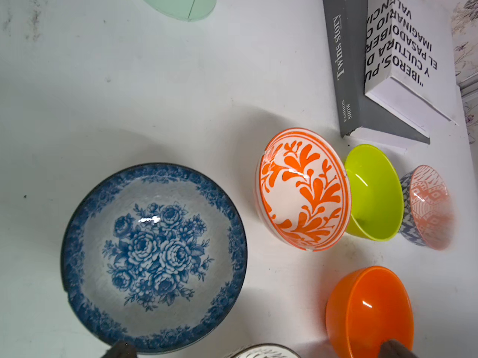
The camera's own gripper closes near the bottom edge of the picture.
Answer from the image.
tool tip to the plain lime bowl at x=378, y=200 along axis = 25.3cm
the plain lime bowl at x=378, y=200 side relative to gripper (left/right) = Right
jaw tips to the plain orange bowl at x=370, y=317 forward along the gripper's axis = 15.8cm
range to the glossy blue-floral bowl at x=154, y=249 from gripper tips = 14.7cm
